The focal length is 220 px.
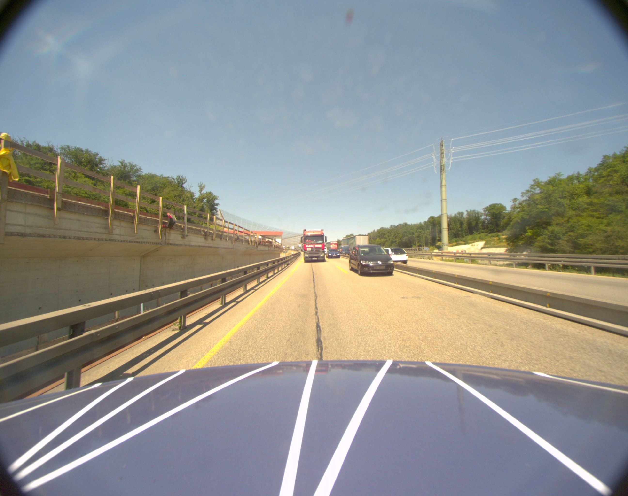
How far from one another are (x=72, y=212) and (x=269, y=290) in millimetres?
6662

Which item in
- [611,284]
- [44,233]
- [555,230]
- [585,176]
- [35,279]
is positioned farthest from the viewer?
[585,176]

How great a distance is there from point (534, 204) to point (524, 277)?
65398 mm

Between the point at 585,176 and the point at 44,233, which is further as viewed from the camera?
the point at 585,176

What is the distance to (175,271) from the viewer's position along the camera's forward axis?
1332 cm

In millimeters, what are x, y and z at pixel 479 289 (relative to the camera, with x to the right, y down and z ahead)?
(4911, 1154, 6599)

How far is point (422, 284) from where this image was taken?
9.39m

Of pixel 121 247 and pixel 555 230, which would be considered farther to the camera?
pixel 555 230

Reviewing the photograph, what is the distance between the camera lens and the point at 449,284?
805 centimetres

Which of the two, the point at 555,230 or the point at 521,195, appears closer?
the point at 555,230

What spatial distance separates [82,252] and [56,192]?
7.36 ft

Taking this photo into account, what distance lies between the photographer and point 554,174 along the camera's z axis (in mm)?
51214

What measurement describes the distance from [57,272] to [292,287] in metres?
7.81

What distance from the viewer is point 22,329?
20.6 ft

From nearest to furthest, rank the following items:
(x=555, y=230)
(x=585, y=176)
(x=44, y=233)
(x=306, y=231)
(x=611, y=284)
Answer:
(x=44, y=233) → (x=611, y=284) → (x=306, y=231) → (x=555, y=230) → (x=585, y=176)

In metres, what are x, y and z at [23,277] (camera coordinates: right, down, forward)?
(-8.36, 0.79, 6.32)

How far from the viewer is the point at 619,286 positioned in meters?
7.86

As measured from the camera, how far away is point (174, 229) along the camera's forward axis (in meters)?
11.6

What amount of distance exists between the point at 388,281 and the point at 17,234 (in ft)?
39.4

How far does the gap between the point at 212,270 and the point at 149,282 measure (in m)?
7.41

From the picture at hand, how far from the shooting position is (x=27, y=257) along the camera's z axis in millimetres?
6113

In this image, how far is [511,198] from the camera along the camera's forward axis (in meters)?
62.3

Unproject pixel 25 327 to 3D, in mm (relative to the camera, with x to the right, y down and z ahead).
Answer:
(-8352, 2218, 6364)
